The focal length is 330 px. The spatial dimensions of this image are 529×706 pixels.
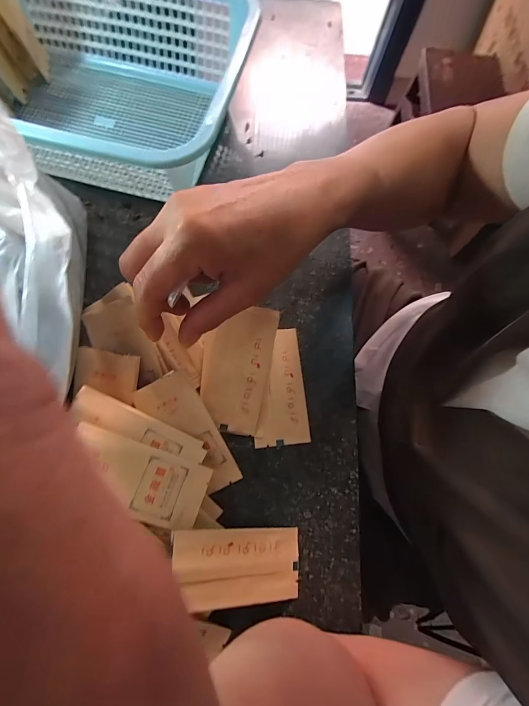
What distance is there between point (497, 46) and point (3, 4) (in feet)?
4.853

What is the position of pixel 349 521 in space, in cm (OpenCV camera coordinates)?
(7.3, 14.9, 28.1)

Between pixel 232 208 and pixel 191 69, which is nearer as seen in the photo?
pixel 232 208

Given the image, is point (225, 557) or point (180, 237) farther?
point (225, 557)

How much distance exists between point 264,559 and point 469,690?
135mm

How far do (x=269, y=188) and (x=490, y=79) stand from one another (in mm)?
1563

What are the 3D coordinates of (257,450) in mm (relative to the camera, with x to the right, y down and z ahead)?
(-8, 91, 293)

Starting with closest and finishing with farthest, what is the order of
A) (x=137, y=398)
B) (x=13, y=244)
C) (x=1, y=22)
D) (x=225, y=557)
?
(x=13, y=244)
(x=225, y=557)
(x=137, y=398)
(x=1, y=22)

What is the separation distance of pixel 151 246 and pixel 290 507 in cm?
23.6

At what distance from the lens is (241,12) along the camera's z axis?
0.371 meters

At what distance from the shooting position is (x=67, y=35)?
0.421 metres

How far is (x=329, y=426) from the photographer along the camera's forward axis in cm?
30.7

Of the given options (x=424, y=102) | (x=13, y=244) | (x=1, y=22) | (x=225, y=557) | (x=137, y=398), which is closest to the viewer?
(x=13, y=244)

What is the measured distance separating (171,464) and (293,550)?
12.6 cm

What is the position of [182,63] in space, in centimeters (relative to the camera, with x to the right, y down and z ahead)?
(-10.5, -36.1, 42.5)

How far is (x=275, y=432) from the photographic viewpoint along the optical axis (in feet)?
0.977

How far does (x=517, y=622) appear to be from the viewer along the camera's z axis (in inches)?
6.33

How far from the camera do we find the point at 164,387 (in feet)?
0.863

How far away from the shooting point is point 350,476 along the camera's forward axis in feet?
0.966

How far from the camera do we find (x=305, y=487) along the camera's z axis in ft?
0.938

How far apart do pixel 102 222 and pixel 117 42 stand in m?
0.253

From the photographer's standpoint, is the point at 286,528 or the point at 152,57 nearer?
the point at 286,528

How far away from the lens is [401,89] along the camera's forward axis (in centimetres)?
156.9
